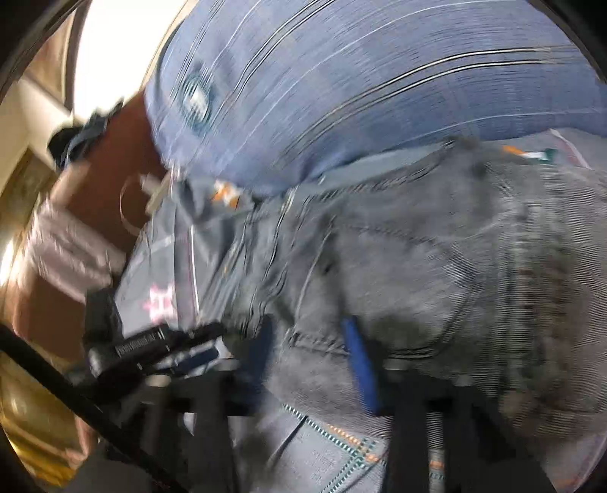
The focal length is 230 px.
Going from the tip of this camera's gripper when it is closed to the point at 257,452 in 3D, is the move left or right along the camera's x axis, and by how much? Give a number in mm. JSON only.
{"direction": "left", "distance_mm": 55}

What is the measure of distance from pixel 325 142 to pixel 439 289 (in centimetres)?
27.1

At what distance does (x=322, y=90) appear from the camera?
10.04 inches

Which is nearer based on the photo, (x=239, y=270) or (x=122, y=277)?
(x=239, y=270)

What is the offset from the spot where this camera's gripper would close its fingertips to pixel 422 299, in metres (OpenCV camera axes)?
(0.081, -0.008, 0.025)

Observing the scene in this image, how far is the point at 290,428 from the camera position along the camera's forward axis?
174 millimetres

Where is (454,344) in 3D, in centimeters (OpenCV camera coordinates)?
(9.6, 5.6, 12.6)

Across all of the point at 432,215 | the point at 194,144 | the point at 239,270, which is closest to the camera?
the point at 432,215

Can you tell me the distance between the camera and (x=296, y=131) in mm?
323

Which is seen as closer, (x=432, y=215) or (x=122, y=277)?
(x=432, y=215)

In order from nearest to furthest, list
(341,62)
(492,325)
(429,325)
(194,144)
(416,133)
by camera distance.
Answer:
(492,325), (429,325), (341,62), (416,133), (194,144)

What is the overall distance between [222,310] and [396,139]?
366 millimetres

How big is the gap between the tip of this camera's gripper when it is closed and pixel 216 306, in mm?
286

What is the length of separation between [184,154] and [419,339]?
1.927ft

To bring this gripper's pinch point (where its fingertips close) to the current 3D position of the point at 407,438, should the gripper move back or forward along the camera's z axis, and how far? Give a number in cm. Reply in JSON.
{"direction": "back", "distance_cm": 8.3}

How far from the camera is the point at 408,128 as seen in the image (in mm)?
254

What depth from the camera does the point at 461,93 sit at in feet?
0.582

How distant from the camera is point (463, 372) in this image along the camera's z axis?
0.362 ft

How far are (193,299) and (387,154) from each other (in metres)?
0.405

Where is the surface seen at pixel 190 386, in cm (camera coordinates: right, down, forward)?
(-4.3, 4.6, 6.8)

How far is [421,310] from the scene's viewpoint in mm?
151

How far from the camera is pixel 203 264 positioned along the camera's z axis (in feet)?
1.377

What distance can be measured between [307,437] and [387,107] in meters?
0.372

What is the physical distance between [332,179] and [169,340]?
310 mm

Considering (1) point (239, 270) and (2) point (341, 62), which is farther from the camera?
(1) point (239, 270)

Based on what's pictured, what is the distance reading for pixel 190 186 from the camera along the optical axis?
19.12 inches

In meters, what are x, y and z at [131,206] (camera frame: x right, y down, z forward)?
(-0.499, -0.150, 0.503)
